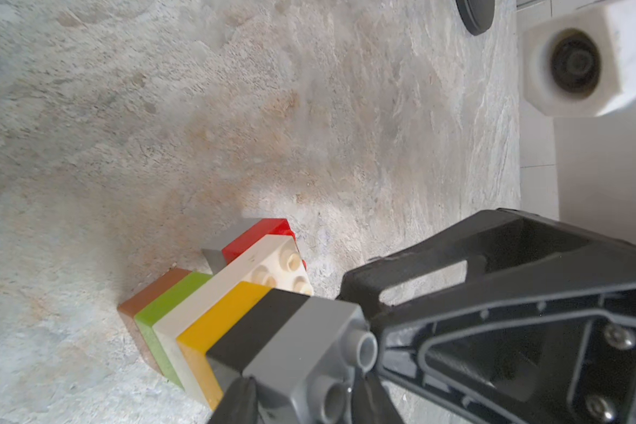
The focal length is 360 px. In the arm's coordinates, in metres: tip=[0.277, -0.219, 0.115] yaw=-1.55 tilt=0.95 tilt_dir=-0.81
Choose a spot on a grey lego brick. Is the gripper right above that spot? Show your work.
Grey lego brick: at (301, 359)
Going straight down, the gripper lands at: (305, 386)
Gap right in the picture: about -0.005 m
Gap up in the picture: about 0.008 m
Picture right, in the arm's axes = (cos(yaw), sin(yaw)) = (cos(-1.55), sin(-1.55)) = (0.021, -1.000)
Picture up, in the arm's axes = (-sin(yaw), cos(yaw)) = (1.000, 0.021)
Move = gap right * picture right + gap up * picture up = -0.005 * (0.021, -1.000) + 0.008 * (1.000, 0.021) = (0.008, 0.005) m
Target = tip + move = (0.277, -0.219) + (0.008, 0.005) = (0.285, -0.214) m
Length of the move = sqrt(0.008^2 + 0.005^2) = 0.009 m
Lined up (within 0.02 m)? 0.009 < 0.02, so yes
